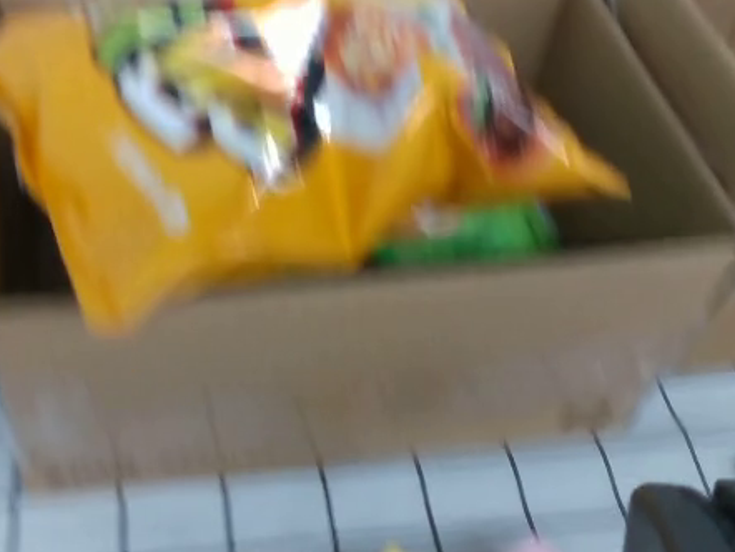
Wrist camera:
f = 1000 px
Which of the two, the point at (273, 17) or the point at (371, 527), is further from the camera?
The point at (371, 527)
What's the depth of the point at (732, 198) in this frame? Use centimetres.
47.1 centimeters
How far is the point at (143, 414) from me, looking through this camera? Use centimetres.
41.7 centimeters
